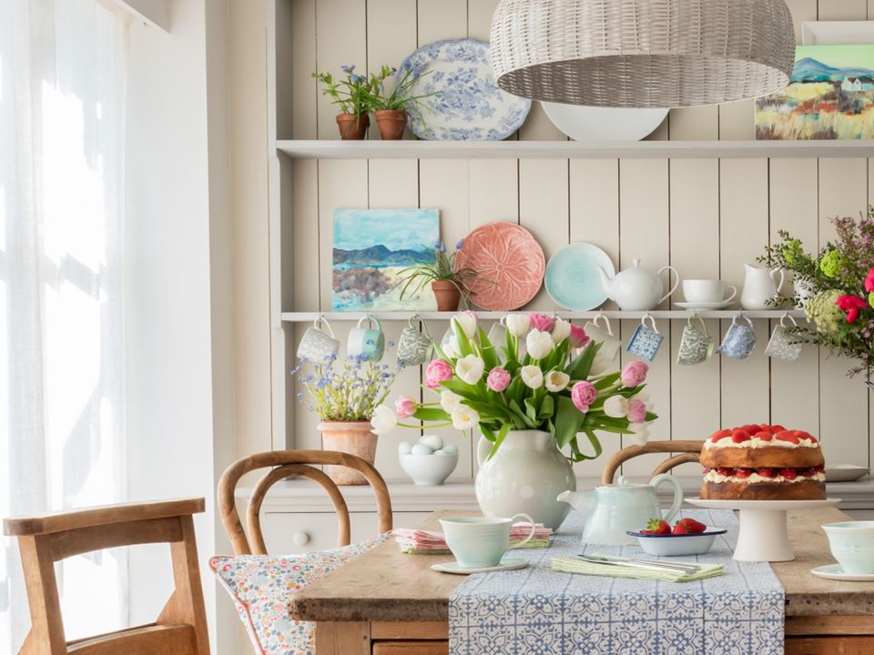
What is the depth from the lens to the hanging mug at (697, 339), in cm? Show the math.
Edge pixels: (695, 314), (685, 365)
Actual size parallel to the image plane ~ 15.1 cm
Size in pixels = sqrt((695 - 685)**2 + (365 - 314)**2) = 52 px
Focal length ~ 1090 px
Depth = focal length * actual size / size in pixels = 1090 * 15.1 / 52 = 316.5 cm
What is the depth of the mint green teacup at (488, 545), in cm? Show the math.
Edge pixels: (441, 527), (537, 523)
Actual size parallel to the image plane ~ 13.8 cm
Size in pixels = sqrt((537 - 441)**2 + (527 - 523)**2) = 96 px
Depth = focal length * actual size / size in pixels = 1090 * 13.8 / 96 = 156.7 cm
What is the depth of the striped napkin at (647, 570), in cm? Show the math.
Edge pixels: (550, 565), (722, 574)
Actual size parallel to the image plane ~ 24.0 cm
Size in pixels = sqrt((722 - 550)**2 + (574 - 565)**2) = 172 px
Depth = focal length * actual size / size in pixels = 1090 * 24.0 / 172 = 152.1 cm
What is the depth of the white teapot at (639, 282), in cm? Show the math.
Edge pixels: (601, 281), (680, 281)
Actual size parallel to the image plane ~ 22.9 cm
Size in pixels = 680 - 601 = 79 px
Depth = focal length * actual size / size in pixels = 1090 * 22.9 / 79 = 316.0 cm
